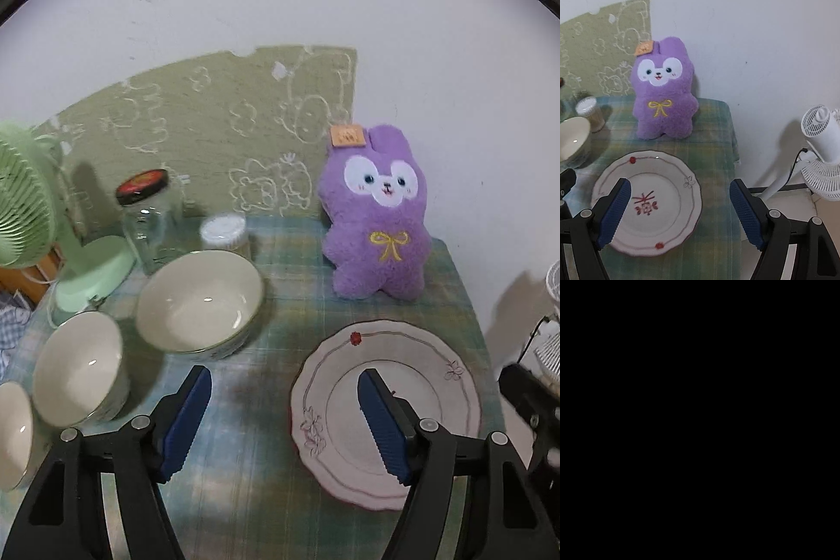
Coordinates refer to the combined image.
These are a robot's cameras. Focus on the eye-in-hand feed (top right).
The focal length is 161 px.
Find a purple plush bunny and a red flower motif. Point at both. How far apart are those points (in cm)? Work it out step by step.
Purple plush bunny: at (662, 96), depth ≈ 29.2 cm
Red flower motif: at (633, 160), depth ≈ 27.3 cm
Offset across the image ≈ 12.9 cm
Depth offset = 29.2 − 27.3 = 1.9 cm
Straight-line distance = √(offset across the image² + depth offset²) = √(12.9² + 1.9²) = 13.0 cm
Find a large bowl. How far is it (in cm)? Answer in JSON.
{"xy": [566, 140], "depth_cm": 30.0}
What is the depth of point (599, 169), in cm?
29.5
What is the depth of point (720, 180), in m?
0.27
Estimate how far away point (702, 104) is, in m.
0.41
